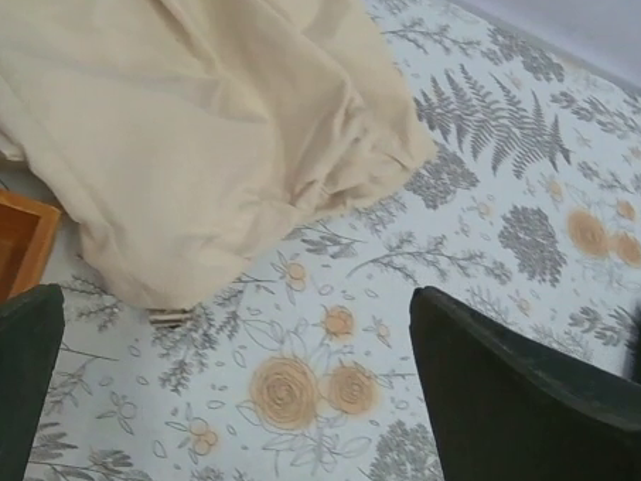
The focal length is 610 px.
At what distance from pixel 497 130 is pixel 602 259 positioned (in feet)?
0.41

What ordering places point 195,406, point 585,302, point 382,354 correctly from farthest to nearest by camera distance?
point 585,302
point 382,354
point 195,406

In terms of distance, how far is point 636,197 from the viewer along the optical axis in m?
0.54

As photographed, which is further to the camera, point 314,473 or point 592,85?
point 592,85

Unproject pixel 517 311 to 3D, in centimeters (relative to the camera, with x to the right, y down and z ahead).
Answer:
(13.0, 4.8, 42.9)

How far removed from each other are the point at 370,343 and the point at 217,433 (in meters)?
0.11

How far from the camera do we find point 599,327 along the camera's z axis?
45.8 cm

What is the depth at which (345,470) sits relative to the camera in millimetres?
331

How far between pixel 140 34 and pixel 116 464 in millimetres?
219

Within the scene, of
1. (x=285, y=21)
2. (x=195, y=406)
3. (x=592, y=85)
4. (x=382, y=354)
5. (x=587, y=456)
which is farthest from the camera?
(x=592, y=85)

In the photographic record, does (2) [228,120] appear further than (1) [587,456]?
Yes

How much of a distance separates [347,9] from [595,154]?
0.894ft

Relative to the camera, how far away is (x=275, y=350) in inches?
13.32

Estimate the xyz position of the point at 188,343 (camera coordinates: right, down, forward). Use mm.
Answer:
(-70, 54, 317)

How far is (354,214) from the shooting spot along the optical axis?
39.8 centimetres

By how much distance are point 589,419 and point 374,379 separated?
0.29 m

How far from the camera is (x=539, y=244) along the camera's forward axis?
46.5 centimetres

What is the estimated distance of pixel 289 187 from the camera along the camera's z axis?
350 millimetres

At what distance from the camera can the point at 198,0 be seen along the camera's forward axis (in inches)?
13.17

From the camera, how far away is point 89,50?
29.5cm

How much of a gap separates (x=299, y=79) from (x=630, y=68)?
402 millimetres

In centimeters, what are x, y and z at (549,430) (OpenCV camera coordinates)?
(3.1, 2.6, 8.9)
